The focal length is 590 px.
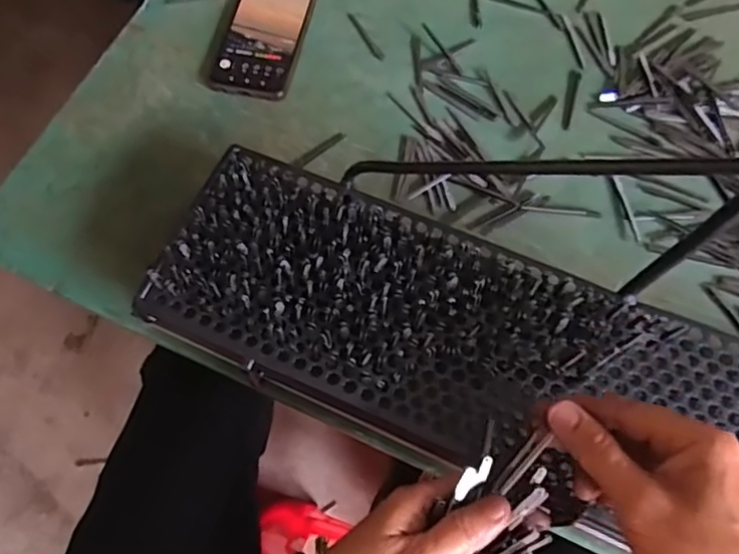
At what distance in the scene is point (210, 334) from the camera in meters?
0.387

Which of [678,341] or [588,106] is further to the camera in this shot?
[588,106]

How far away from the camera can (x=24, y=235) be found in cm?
47.7

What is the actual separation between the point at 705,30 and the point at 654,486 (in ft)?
1.611

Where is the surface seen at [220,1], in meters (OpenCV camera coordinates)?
(-0.152, -0.280, 0.583)

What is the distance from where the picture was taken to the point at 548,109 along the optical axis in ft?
1.777

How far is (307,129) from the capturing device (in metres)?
0.531

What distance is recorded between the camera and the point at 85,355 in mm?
1068

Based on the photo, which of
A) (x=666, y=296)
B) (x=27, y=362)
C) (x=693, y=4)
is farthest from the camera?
(x=27, y=362)

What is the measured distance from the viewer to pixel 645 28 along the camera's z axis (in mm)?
581

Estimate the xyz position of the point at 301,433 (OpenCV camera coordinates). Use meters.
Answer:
(-0.116, 0.262, 1.001)

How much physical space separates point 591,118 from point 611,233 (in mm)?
113

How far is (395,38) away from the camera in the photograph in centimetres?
57.4

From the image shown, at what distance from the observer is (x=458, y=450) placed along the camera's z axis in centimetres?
36.8

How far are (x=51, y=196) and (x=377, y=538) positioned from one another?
39.3 cm

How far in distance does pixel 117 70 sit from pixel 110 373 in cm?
67.8

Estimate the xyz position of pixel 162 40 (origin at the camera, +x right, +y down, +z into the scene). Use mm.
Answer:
(-208, -237, 574)

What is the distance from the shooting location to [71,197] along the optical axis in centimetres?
49.5

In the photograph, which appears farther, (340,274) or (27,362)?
(27,362)

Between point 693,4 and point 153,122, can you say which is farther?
point 693,4

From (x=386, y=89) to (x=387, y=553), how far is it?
1.316ft

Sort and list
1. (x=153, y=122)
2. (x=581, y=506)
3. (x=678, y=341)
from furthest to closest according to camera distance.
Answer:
(x=153, y=122), (x=678, y=341), (x=581, y=506)

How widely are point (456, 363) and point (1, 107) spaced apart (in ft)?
4.339
